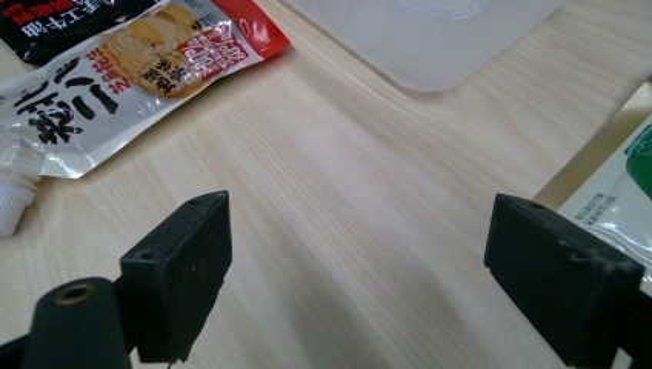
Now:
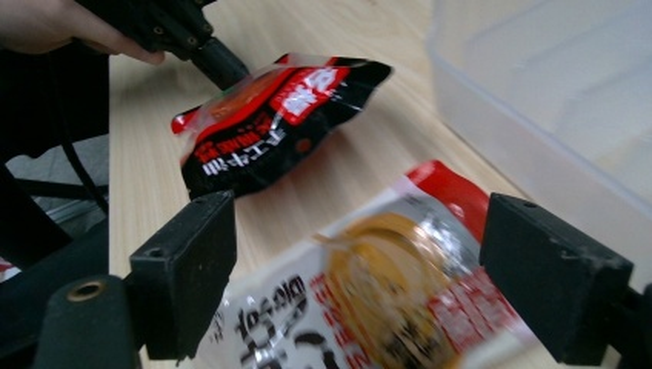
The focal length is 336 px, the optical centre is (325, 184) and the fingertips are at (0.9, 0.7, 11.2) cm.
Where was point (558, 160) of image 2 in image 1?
out of view
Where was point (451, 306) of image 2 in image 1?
[196, 47]
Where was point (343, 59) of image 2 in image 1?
out of view
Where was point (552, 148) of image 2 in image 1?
out of view
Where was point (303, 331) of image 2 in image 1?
[74, 78]
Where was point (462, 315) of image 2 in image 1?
[204, 53]
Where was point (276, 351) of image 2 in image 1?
[47, 93]
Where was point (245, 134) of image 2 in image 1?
out of view
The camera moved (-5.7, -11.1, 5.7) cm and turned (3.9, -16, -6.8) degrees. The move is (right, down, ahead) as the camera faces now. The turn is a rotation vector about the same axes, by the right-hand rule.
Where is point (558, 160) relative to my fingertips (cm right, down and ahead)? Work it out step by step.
In image 1: out of view, so can't triangulate
Depth by eye ≈ 12.6 cm
Right of the camera ≈ 8.9 cm
Down from the camera ≈ -0.9 cm
From the fingertips = (right, down, depth) - fingertips = (8.9, -0.9, 12.6) - (0.9, 0.7, 11.2) = (8.0, -1.6, 1.4) cm
Would the fingertips close on that exact spot? no
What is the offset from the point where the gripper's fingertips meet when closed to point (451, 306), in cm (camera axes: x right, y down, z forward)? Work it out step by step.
In image 1: (196, 47)
Lens distortion: small
With the camera's turn undone = (196, 47) rotated by (-3.9, 16, 6.8) degrees = (311, 72)
Shift in y = 72 - 306 = -234 px
Pixels from centre = 72 - 184 = -112 px
Depth = (focal length × move down - pixels from centre × move ahead) / shift = (336 × (-11.1) - (-112) × 5.7) / (-234) = (-3729.6 - (-638.4)) / (-234) = -3091.2 / (-234) = 13.2 cm
Right of the camera = (x - centre x) × depth / focal length = (451 - 325) × 13.2 / 336 = 4.9 cm
Down from the camera = (y - centre y) × depth / focal length = (306 - 184) × 13.2 / 336 = 4.8 cm
From the fingertips = (right, down, depth) - fingertips = (4.9, 4.8, 13.2) - (0.9, 0.7, 11.2) = (4.0, 4.1, 2.0) cm
Would the fingertips close on that exact spot? no
